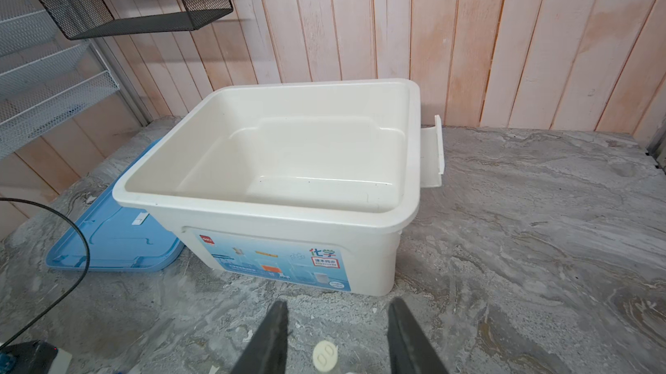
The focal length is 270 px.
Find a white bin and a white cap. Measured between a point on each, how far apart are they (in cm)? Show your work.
White bin: at (280, 179), depth ≈ 51.8 cm
White cap: at (324, 353), depth ≈ 16.0 cm
Offset across the image ≈ 11.9 cm
Depth offset = 51.8 - 16.0 = 35.8 cm
Distance = √(offset across the image² + depth offset²) = √(11.9² + 35.8²) = 37.7 cm
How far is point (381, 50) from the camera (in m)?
0.526
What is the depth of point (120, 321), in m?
0.371
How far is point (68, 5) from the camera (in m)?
0.545
